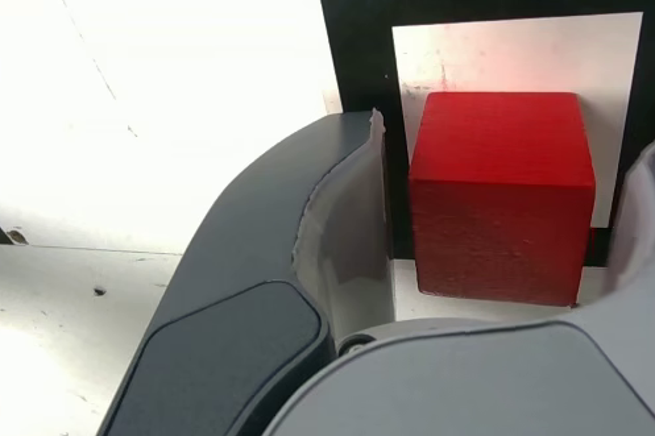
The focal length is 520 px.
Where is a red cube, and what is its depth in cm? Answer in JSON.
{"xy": [502, 175], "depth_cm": 11.5}
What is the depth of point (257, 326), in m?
0.072
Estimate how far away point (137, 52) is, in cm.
15.6
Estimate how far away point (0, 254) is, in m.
0.240
